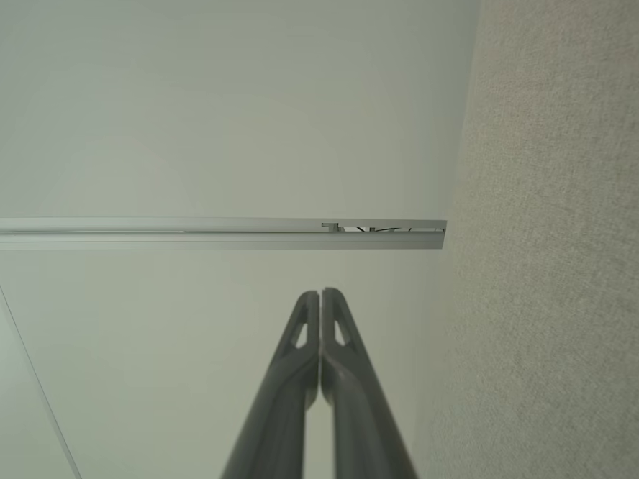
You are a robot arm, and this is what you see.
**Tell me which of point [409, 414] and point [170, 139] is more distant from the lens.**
point [409, 414]

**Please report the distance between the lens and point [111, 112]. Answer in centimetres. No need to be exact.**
67 centimetres

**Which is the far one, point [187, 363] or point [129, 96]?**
point [187, 363]

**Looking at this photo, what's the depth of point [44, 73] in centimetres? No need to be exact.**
64 centimetres

